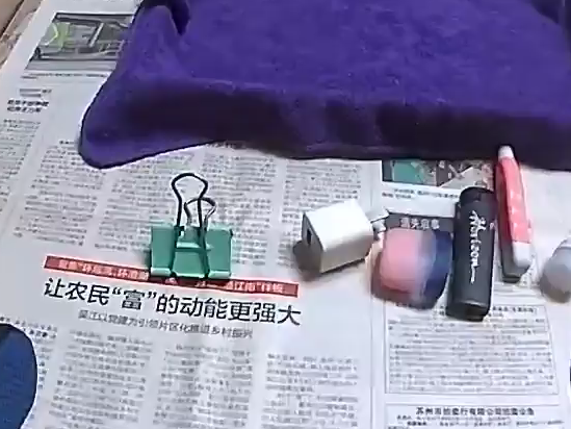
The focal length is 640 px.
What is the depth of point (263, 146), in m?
0.386
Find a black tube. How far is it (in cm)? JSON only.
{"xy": [472, 257], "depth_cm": 32.5}
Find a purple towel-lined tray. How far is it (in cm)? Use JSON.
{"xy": [379, 49], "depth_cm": 45.2}
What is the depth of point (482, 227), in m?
0.338
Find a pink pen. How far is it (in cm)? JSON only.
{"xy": [511, 210], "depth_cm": 34.3}
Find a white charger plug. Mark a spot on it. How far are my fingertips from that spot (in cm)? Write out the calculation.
Where the fingertips would meet: pixel (303, 314), depth ≈ 13.1 cm
White charger plug: pixel (334, 242), depth ≈ 31.2 cm
Forward = object depth − fingertip depth = 31.2 − 13.1 = 18.1 cm
Right of the fingertips ≈ 1.5 cm
Down from the fingertips ≈ 1.1 cm
Total distance = √(forward² + right² + down²) = √(18.1² + 1.5² + 1.1²) = 18.2 cm
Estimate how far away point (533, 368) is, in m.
0.291
